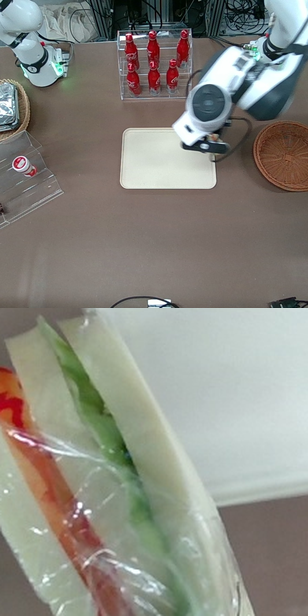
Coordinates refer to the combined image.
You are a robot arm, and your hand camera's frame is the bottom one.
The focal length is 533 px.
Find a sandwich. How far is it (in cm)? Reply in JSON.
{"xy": [93, 503], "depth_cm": 11.7}
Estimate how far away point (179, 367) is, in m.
0.39
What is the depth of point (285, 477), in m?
0.43
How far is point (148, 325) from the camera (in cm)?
37.1
